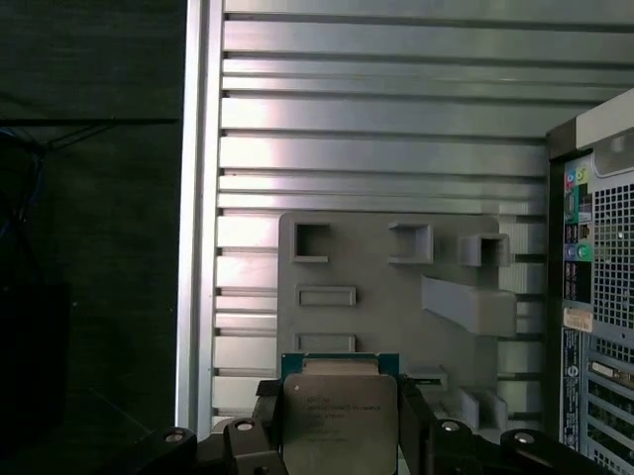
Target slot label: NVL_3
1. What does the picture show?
A robot gripper holds a computer processor above a grey fixture on a grooved metal surface, beside a computer case.
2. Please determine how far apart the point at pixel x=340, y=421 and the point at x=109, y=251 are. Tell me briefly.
About 1281mm apart.
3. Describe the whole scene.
A black gripper at the bottom holds a square metal-topped chip over a grey plate with raised holders. The plate sits on a grooved silver surface, with the back of a computer on the right. The area to the left is dark.
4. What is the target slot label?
The target slot label is NVL_3.
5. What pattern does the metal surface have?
It has long parallel grooves running across it.
